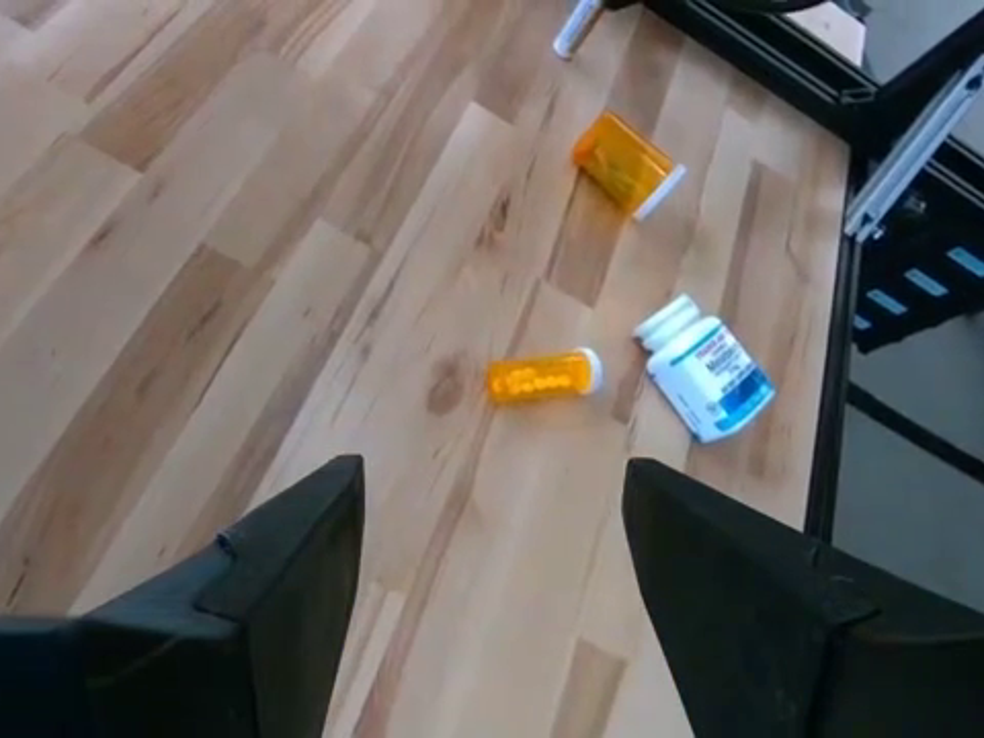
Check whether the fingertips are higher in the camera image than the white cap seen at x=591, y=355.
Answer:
no
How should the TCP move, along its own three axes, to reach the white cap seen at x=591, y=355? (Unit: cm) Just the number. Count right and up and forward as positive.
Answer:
[7.2, -6.5, 26.7]
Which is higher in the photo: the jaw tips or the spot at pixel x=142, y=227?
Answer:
the spot at pixel x=142, y=227
